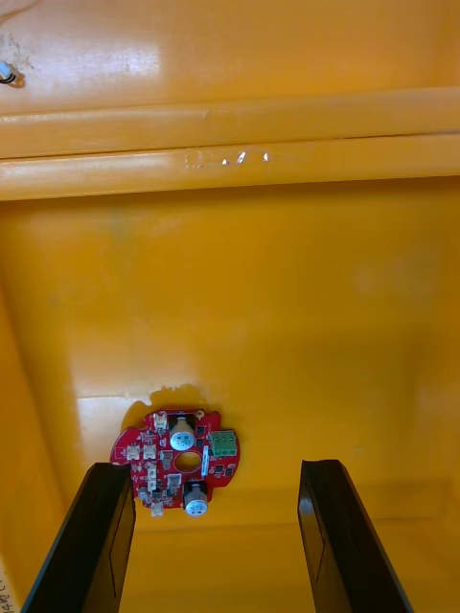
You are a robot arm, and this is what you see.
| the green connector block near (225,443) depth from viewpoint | 259 millimetres |
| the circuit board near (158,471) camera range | 262 millimetres |
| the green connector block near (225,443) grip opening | 17 millimetres |
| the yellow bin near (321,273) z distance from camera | 223 millimetres |
